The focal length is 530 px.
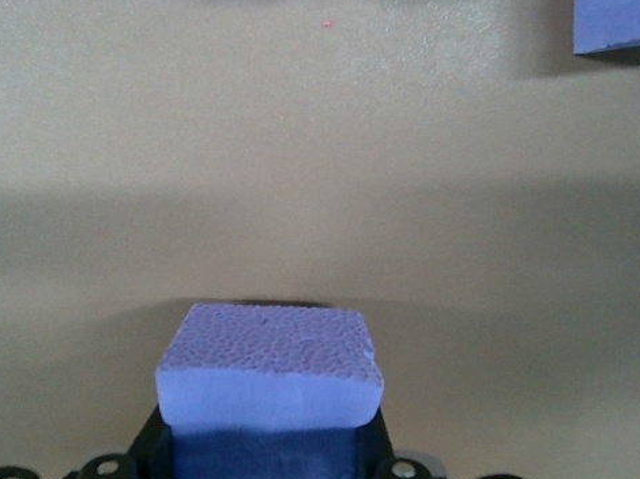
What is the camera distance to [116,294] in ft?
0.663

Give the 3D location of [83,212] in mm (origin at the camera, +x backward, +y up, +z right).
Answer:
(-194, 10, -88)

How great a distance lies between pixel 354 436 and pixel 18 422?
0.155 metres

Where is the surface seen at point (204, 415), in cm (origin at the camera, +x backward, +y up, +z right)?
(-13.0, -4.4, -2.9)

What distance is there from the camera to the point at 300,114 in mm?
194

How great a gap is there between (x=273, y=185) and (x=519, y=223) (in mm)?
99

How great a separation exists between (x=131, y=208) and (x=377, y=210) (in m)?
0.093

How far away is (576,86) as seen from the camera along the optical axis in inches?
7.97

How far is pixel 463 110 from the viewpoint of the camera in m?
0.200

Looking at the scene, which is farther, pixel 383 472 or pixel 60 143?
pixel 60 143

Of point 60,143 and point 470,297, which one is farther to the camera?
point 470,297

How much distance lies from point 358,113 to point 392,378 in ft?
0.358

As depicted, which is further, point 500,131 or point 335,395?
point 500,131

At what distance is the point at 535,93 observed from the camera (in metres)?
0.201

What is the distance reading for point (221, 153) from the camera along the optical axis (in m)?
0.194

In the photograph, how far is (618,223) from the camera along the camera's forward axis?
0.217 metres

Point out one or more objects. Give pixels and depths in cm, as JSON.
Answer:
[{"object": "purple block", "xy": [268, 378], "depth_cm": 12.8}]

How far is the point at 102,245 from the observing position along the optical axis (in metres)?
0.197
